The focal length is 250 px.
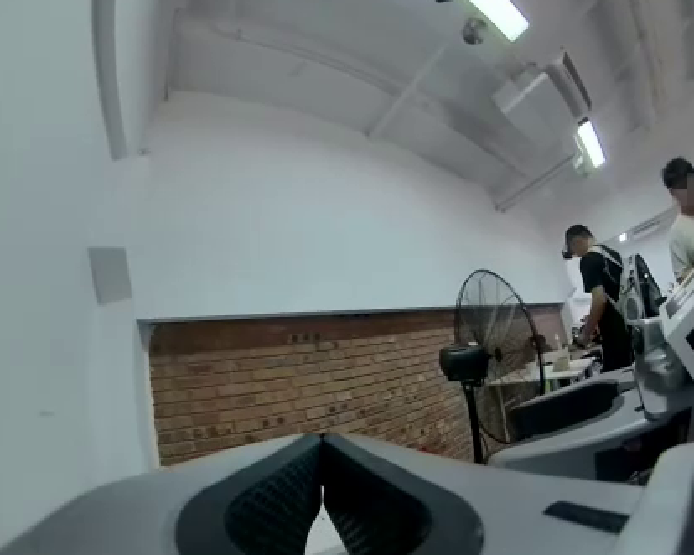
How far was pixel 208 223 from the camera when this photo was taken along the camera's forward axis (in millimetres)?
1159

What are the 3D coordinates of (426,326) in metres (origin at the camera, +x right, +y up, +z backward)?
(0.617, -0.365, -1.890)

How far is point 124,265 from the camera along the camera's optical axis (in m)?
0.746

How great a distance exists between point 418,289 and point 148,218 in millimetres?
1692

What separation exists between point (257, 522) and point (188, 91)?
2351mm

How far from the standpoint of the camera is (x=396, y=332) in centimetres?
170.3

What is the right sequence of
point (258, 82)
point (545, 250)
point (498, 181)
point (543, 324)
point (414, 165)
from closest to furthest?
point (258, 82), point (414, 165), point (543, 324), point (498, 181), point (545, 250)

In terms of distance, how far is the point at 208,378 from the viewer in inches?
39.53

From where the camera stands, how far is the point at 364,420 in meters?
1.313

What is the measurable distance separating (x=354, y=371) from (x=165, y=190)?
1456 mm

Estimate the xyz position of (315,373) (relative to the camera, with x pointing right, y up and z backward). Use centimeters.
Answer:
(-16.4, -51.8, -129.1)

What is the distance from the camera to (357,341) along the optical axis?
1.518 metres

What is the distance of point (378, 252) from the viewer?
170.9 cm

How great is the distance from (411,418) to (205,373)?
4.212ft

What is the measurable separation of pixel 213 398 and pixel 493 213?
3856 millimetres

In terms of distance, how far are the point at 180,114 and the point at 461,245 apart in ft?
8.413

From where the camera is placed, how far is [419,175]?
2.541 m

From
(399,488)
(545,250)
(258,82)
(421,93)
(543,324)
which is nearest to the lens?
(399,488)

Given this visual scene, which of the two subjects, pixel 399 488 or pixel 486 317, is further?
pixel 486 317

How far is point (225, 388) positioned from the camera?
1.025 meters

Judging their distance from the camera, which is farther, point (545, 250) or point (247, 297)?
point (545, 250)

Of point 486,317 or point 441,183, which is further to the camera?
point 441,183

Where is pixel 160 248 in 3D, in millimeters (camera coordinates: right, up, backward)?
(-848, 153, -981)
